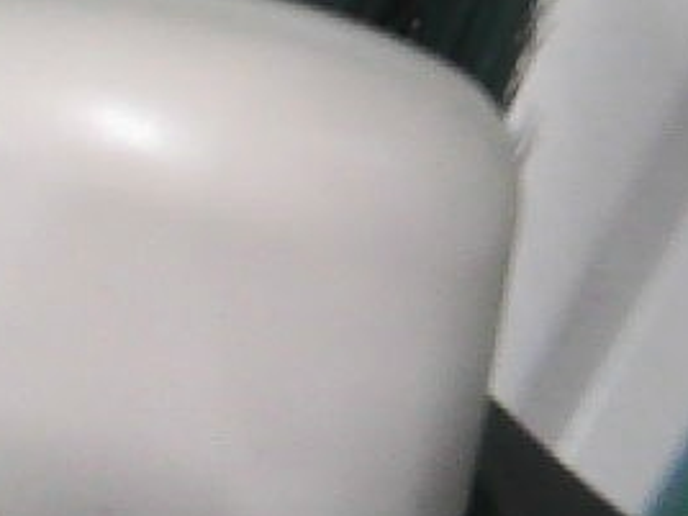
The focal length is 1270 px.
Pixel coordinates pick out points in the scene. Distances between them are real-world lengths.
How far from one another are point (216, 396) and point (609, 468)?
0.154m

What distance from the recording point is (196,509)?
95 mm

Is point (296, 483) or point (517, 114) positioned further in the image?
point (517, 114)

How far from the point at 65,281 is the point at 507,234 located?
32 mm

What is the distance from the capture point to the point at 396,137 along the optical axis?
0.087m

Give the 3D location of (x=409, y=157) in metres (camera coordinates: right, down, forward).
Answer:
(0.004, -0.007, 0.088)

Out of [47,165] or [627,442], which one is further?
[627,442]

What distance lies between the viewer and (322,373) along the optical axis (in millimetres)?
91

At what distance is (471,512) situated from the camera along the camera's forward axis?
0.329 feet

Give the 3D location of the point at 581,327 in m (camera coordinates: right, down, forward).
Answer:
(0.039, 0.011, 0.225)

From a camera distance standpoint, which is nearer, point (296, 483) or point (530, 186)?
point (296, 483)

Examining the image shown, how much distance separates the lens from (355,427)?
0.094 meters

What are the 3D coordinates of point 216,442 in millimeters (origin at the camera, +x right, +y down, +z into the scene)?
(-9, 13, 92)

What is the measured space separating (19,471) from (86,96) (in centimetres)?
3.0

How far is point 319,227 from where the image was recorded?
8.6cm

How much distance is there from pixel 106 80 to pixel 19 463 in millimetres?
31

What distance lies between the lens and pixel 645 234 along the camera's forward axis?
21.6 cm

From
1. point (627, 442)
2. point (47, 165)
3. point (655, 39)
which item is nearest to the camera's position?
point (47, 165)

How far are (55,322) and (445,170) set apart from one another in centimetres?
2.9

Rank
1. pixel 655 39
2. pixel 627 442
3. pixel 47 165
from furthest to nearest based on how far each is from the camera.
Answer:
1. pixel 627 442
2. pixel 655 39
3. pixel 47 165

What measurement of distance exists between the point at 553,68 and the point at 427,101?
4.98 inches

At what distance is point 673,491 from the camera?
231 mm

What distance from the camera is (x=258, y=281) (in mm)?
86
